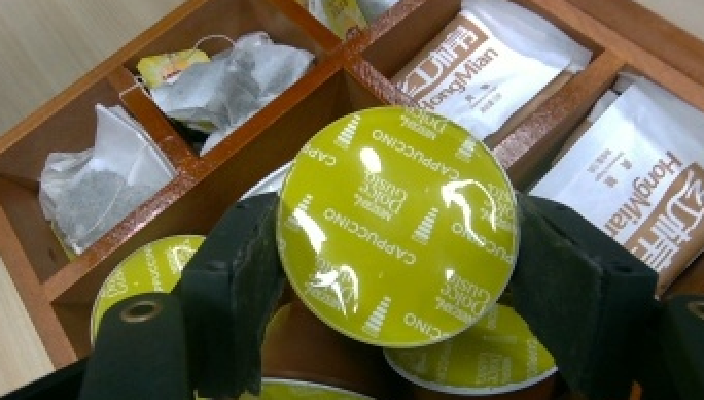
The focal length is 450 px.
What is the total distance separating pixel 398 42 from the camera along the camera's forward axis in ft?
0.525

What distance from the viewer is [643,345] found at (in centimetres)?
6.7

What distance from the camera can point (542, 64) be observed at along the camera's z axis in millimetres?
154

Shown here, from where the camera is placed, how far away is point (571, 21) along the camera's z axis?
0.143 meters

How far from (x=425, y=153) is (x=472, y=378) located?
2.48 inches

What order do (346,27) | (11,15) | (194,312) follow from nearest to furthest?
(194,312) → (346,27) → (11,15)

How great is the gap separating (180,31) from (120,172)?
59mm

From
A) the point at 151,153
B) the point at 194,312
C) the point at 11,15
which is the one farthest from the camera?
the point at 11,15

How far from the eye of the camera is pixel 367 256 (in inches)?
3.23

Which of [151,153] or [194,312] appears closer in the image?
[194,312]

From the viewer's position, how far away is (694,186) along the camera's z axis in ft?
0.438

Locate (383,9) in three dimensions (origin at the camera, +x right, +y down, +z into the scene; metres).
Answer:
(0.012, -0.070, 0.164)

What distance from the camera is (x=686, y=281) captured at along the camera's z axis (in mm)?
124

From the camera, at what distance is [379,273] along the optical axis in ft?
0.266

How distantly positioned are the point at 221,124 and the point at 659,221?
5.56 inches

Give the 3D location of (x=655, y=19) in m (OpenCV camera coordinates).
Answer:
(0.100, -0.060, 0.145)

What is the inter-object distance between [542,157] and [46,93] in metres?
0.245

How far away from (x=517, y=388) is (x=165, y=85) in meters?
0.147

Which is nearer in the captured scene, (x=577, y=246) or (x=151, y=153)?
(x=577, y=246)

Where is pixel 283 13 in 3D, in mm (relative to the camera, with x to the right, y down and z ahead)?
(-25, -68, 162)

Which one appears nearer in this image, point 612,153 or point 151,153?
point 612,153

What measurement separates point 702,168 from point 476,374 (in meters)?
0.093

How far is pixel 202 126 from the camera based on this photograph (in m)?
0.161
